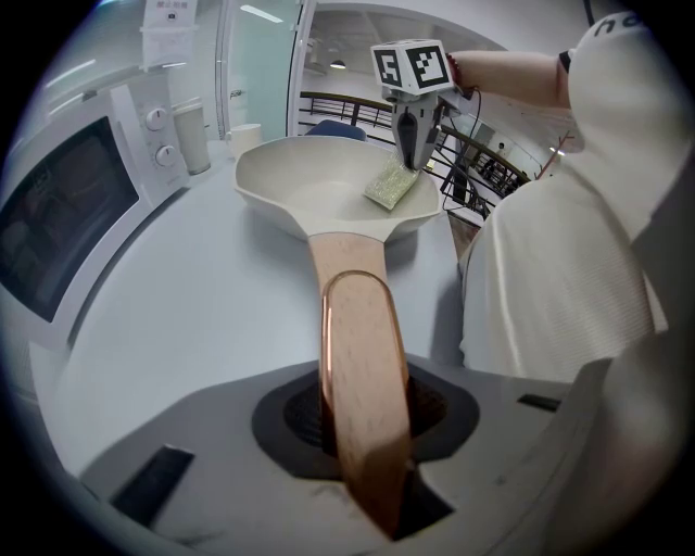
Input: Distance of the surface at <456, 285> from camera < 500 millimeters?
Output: yes
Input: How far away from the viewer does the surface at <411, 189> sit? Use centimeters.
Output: Depth: 27.7 centimeters.
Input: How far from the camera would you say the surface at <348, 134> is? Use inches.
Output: Roughly 25.2 inches.
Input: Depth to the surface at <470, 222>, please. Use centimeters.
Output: Around 200.2 centimeters.
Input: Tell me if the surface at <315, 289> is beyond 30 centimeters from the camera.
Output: no
